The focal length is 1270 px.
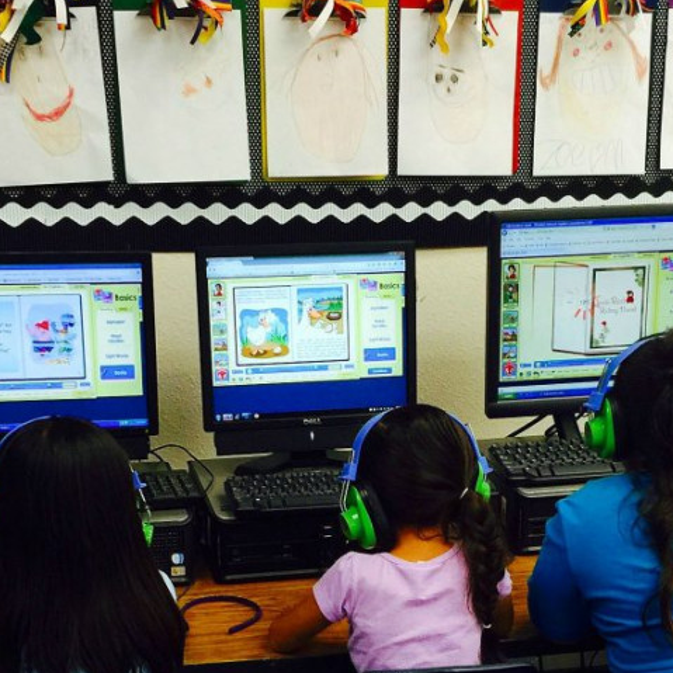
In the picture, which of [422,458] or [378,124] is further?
[378,124]

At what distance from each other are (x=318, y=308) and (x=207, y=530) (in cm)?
44

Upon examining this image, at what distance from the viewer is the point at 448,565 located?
1.87 meters

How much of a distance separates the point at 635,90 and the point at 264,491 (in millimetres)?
1154

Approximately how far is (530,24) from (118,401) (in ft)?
3.61

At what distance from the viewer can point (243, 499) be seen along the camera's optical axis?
6.93 ft

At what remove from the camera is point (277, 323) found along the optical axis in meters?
2.28

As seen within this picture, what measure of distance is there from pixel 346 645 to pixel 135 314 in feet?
2.31

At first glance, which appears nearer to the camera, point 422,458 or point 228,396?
point 422,458

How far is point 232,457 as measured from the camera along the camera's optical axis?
96.6 inches

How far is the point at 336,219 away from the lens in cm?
258

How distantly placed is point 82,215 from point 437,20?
0.79m

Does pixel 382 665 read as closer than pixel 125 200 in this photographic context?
Yes

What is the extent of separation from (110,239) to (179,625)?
3.13 feet

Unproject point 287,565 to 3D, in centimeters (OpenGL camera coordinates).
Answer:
(-8, -39, -215)

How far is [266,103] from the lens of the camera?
2494mm

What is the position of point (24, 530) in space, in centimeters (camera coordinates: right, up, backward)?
(-42, -26, -173)

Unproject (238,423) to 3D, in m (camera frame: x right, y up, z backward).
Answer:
(-0.18, -0.16, -2.30)

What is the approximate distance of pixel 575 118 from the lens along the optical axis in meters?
2.61

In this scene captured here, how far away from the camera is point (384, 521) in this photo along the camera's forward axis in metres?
1.86

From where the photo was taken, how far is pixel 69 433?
174 centimetres
